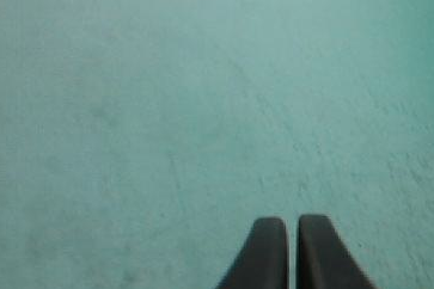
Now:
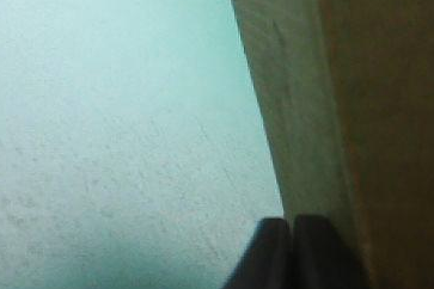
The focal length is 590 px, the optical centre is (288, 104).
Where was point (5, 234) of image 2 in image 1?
[408, 197]
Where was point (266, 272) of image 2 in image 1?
on the gripper
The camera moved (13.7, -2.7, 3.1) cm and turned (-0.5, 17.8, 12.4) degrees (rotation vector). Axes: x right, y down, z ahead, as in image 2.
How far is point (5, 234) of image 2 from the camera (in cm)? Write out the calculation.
Same point in image 1: (408, 197)
Lens distortion: small
With the camera's turn undone = (408, 197) rotated by (0.5, -17.8, -12.4) degrees = (240, 182)
Disparity in x = 240 - 5 = 235 px
Pixels from centre = 240 - 288 = -48 px
Depth = (focal length * move right - pixels from centre * move ahead) / disparity = (590 * 13.7 - (-48) * 3.1) / 235 = (8083 - (-148.8)) / 235 = 8231.8 / 235 = 35.0 cm
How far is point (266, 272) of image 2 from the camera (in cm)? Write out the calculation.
Same point in image 1: it moves with the camera, so can't triangulate
Depth ≈ 9.2 cm
